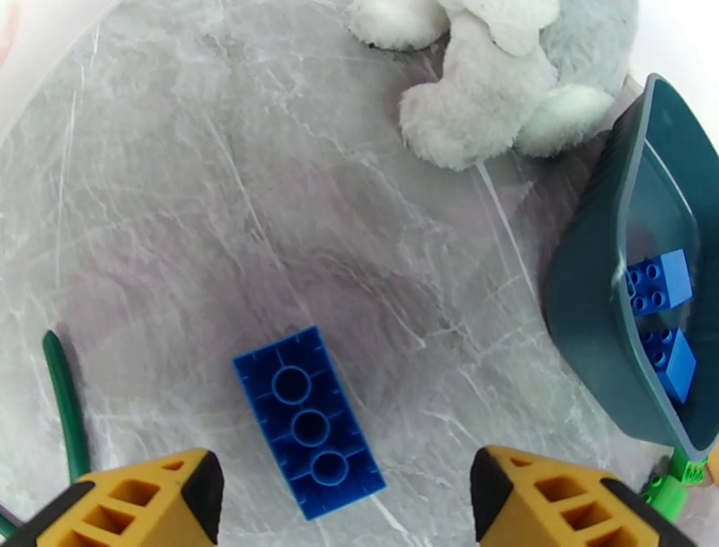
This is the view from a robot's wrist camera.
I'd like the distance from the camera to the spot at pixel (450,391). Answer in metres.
0.154 metres
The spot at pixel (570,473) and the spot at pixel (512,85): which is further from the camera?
the spot at pixel (512,85)
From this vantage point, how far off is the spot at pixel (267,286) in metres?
0.150 metres
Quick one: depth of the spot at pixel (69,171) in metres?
0.142 metres
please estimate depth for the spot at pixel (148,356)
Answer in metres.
0.135 metres
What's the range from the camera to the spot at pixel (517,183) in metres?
0.183 metres
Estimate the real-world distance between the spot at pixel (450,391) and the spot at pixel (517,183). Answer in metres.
0.114 metres
